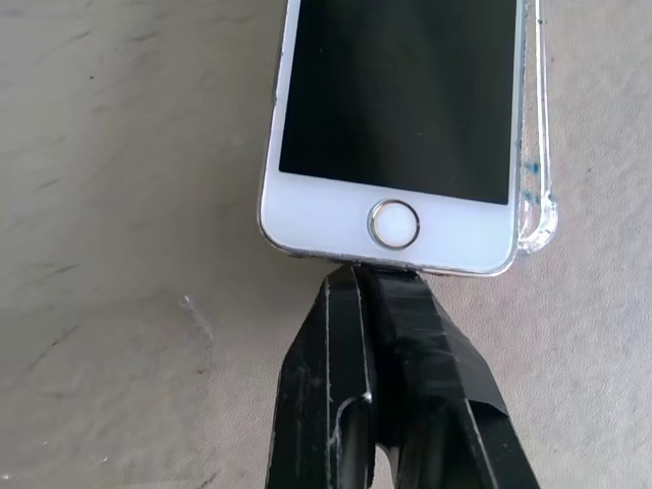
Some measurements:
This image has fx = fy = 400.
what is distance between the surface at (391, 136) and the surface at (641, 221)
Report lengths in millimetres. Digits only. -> 78
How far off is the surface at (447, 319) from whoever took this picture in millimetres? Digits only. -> 72
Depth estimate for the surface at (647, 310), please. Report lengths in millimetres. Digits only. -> 106
